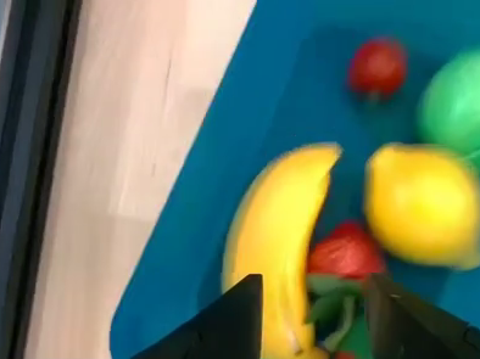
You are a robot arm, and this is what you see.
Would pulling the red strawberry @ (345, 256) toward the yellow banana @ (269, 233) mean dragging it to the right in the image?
no
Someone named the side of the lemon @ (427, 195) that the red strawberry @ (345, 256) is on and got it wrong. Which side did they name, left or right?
right
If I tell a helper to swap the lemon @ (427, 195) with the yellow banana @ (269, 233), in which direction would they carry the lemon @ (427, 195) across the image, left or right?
left
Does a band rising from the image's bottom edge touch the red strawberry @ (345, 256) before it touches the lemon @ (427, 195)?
yes
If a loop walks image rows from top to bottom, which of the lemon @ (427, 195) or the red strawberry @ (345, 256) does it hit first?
the lemon
